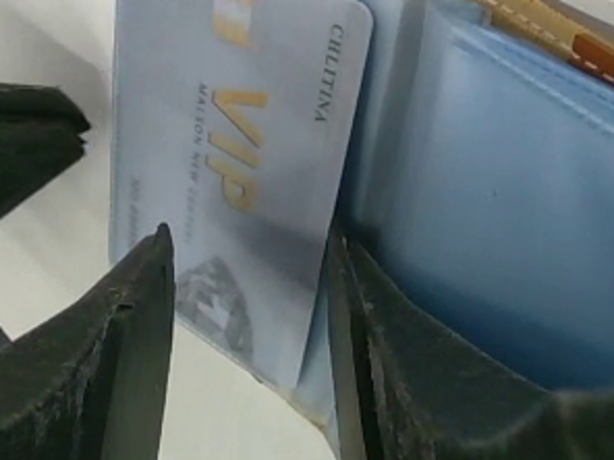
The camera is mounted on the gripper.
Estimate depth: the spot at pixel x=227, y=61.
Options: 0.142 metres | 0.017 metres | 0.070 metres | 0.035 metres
0.142 metres
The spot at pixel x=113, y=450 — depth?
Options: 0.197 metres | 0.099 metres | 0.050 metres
0.099 metres
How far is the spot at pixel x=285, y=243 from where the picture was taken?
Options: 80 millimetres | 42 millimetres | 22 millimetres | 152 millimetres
152 millimetres
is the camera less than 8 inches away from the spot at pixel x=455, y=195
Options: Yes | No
Yes
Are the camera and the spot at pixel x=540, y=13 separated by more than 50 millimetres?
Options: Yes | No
Yes
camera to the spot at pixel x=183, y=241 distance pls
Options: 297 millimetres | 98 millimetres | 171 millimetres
171 millimetres
